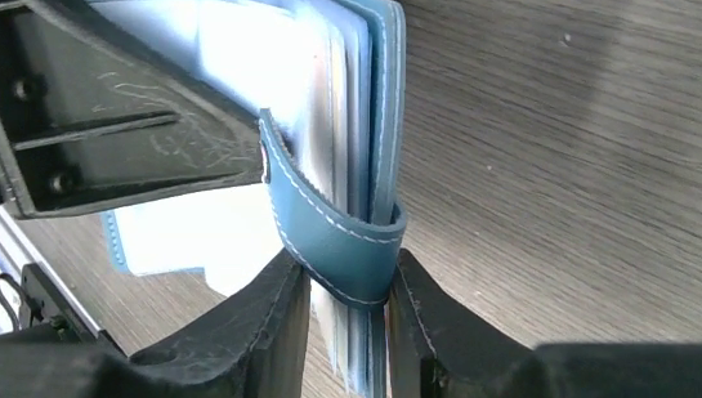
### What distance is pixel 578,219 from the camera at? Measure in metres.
0.190 metres from the camera.

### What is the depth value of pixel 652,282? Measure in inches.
Maybe 6.9 inches.

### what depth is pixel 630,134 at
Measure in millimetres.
Somewhere near 176 millimetres.

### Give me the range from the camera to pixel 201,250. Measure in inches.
Its depth is about 7.5 inches.

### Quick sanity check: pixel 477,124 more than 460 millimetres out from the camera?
no

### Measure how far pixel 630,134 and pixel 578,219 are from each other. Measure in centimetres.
3.3 centimetres

